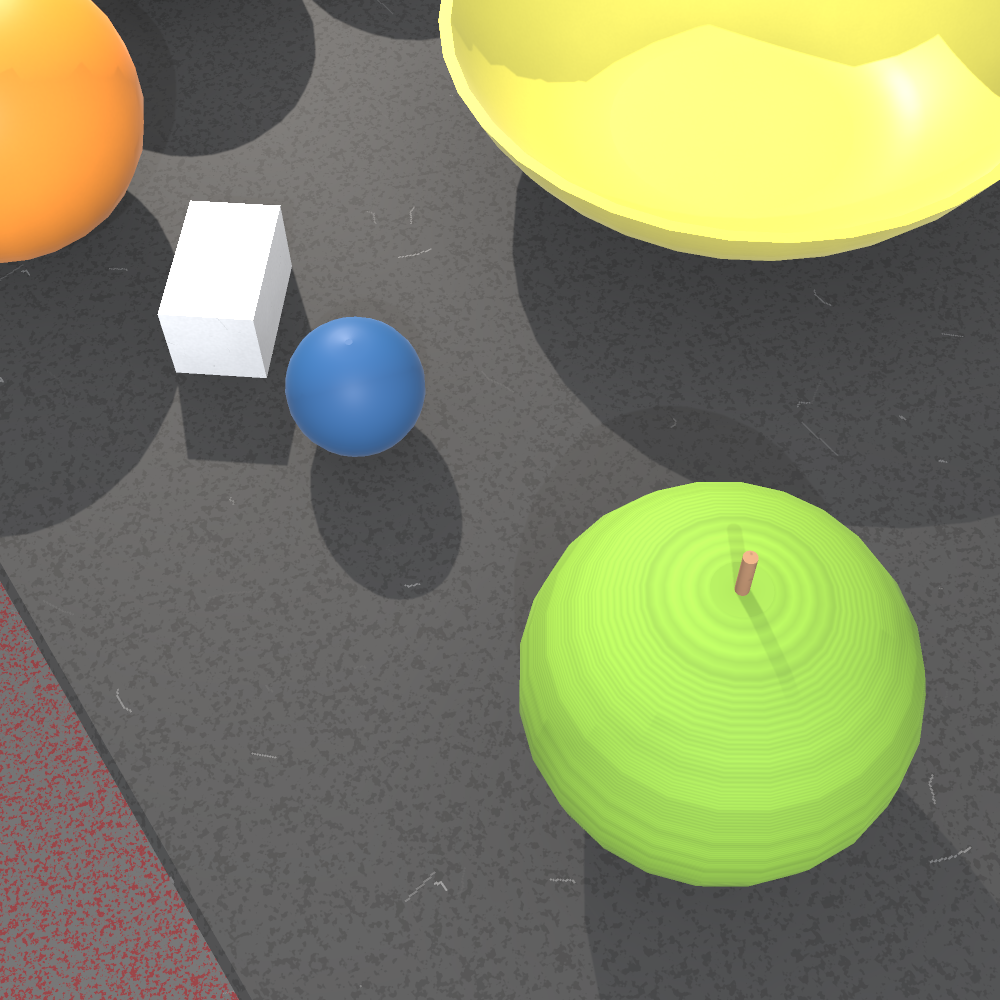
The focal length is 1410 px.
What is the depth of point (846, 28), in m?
0.398
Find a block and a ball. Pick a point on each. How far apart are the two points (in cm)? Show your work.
Block: at (226, 289), depth ≈ 33.0 cm
Ball: at (355, 386), depth ≈ 30.5 cm
Gap across the image ≈ 4.1 cm
Depth gap = 33.0 - 30.5 = 2.5 cm
Straight-line distance = √(gap across the image² + depth gap²) = √(4.1² + 2.5²) = 4.8 cm
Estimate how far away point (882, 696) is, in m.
0.232
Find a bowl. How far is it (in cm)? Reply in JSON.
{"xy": [739, 113], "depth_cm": 38.6}
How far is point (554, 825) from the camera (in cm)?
28.0
